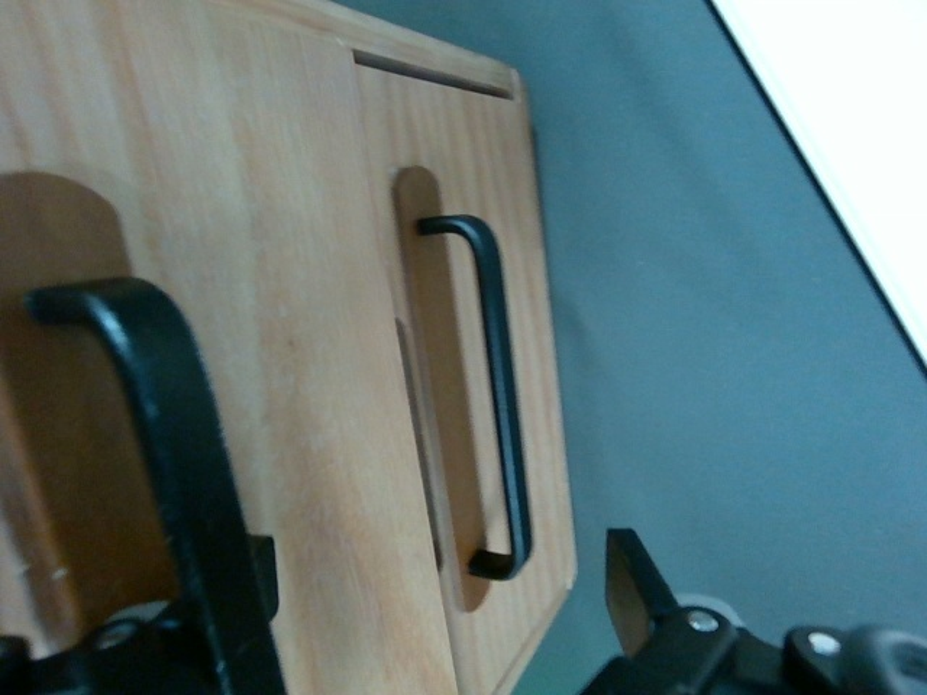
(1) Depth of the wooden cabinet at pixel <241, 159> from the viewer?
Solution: Around 0.164 m.
